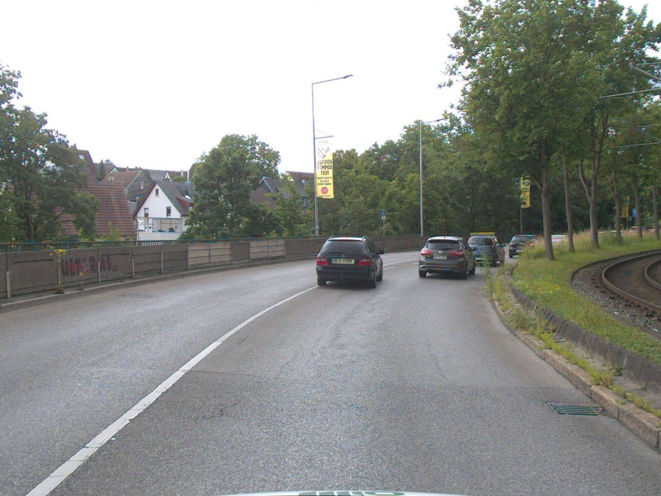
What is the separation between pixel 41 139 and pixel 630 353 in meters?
23.9

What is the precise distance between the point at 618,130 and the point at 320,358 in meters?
48.2

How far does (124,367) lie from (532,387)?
4.74 m

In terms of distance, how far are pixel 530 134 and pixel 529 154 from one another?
11.9ft

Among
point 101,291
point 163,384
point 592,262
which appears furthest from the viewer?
point 592,262

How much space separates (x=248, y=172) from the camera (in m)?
45.9

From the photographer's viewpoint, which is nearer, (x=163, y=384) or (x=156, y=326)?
(x=163, y=384)

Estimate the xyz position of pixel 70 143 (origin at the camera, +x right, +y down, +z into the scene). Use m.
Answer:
(-11.46, -4.37, 29.11)

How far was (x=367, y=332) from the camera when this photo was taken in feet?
37.3

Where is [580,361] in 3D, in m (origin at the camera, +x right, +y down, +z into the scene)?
(3.01, 1.31, 8.12)

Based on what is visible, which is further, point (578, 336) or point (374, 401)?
point (578, 336)

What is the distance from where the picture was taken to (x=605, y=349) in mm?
8244

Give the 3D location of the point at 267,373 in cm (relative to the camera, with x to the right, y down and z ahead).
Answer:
(-75, 141, 791)

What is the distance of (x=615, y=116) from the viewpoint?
46.5 meters

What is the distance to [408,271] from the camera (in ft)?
92.0

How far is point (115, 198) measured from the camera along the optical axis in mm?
67660

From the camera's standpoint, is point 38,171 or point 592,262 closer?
point 38,171

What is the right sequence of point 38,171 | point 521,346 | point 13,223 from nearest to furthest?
1. point 521,346
2. point 13,223
3. point 38,171

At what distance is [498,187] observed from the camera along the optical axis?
254 ft

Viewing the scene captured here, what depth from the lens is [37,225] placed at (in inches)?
1152

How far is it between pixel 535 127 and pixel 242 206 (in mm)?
22758

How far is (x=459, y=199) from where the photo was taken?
78.4 meters

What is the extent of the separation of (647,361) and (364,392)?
294 centimetres
